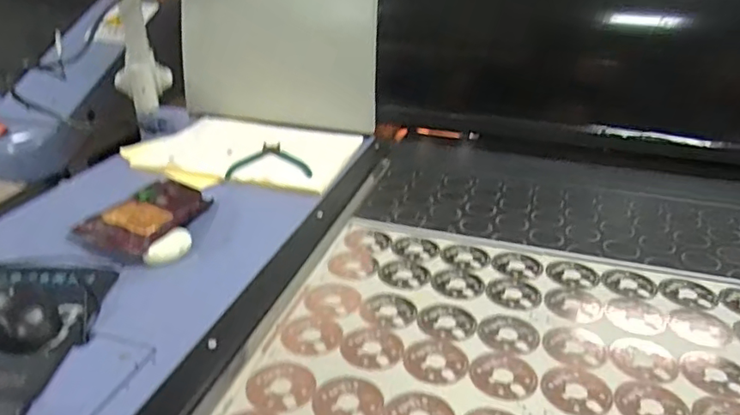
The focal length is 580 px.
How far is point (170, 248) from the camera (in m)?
0.71
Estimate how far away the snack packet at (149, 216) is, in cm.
77.4
